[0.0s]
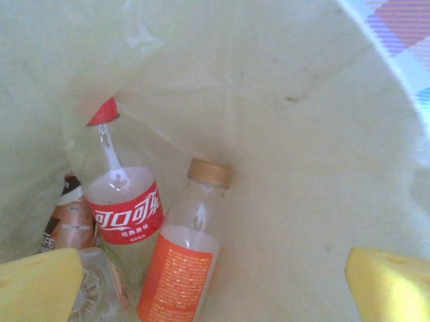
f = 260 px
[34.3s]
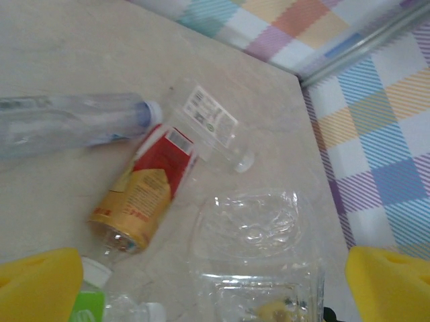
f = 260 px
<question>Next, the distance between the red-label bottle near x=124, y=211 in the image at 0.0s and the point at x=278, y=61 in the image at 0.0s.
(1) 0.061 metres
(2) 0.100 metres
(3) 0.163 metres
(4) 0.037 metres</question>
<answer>3</answer>
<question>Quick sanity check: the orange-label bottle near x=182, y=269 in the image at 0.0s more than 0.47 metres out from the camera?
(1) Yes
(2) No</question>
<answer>2</answer>
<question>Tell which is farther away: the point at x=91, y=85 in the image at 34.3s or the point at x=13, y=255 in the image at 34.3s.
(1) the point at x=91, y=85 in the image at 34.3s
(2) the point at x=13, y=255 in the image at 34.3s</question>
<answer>1</answer>
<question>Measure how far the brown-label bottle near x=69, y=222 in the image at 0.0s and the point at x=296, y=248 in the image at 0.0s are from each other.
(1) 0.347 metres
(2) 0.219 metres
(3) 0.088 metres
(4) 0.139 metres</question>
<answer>2</answer>
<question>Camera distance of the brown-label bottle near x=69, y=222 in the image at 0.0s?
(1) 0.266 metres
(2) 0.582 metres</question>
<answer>1</answer>
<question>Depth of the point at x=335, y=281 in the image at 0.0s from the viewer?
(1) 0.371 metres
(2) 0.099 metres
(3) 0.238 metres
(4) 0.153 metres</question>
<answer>4</answer>
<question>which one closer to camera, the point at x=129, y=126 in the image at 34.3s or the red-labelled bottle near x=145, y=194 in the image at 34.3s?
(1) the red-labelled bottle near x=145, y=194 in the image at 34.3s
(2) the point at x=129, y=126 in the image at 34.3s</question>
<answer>1</answer>
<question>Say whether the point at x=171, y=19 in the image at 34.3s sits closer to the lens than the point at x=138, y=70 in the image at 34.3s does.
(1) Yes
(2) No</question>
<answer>2</answer>
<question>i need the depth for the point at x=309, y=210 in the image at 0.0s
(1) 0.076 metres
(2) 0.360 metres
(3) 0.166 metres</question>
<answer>3</answer>
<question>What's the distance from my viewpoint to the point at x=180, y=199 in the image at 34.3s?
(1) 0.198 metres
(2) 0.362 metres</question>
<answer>2</answer>
